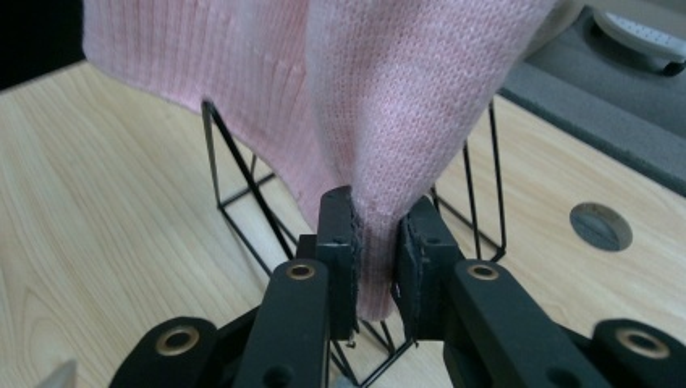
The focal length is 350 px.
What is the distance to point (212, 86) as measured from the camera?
15.3 cm

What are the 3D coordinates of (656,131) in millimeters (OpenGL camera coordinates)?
(1054, 209, -1173)

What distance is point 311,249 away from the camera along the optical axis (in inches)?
3.49

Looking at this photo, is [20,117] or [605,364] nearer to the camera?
[605,364]

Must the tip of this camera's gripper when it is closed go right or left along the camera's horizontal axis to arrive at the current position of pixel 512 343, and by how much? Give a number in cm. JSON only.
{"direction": "right", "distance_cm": 1.6}

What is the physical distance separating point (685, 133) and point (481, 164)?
1.315 metres

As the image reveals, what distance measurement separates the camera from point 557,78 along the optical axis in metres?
1.346

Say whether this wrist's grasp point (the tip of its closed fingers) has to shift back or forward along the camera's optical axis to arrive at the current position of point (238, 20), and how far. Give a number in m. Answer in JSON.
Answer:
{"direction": "forward", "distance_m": 0.019}

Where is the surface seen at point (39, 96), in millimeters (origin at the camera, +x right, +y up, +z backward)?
(-351, 113, -404)

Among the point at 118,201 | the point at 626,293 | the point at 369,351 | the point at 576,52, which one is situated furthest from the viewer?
the point at 576,52

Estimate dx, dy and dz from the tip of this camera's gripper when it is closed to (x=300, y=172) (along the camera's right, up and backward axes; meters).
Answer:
(-0.028, 0.017, -0.051)

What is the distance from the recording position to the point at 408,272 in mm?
85

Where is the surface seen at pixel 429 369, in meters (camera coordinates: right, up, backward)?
(0.059, -0.119, -0.237)

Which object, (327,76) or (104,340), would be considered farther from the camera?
(104,340)

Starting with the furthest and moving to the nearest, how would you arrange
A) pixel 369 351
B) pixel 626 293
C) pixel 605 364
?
pixel 626 293 → pixel 369 351 → pixel 605 364

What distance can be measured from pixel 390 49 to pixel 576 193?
0.317m

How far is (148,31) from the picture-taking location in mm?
127

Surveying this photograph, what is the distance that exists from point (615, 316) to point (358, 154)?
0.898ft

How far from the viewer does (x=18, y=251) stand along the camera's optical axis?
0.289 meters

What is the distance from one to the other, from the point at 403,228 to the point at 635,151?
1401 mm

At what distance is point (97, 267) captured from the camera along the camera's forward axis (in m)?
0.280

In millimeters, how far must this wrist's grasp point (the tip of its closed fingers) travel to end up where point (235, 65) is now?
85

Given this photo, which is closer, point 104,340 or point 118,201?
point 104,340

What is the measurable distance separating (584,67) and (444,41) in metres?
1.683

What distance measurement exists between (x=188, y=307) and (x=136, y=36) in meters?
0.200

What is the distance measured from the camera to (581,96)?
50.62 inches

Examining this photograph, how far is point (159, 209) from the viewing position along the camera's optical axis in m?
0.313
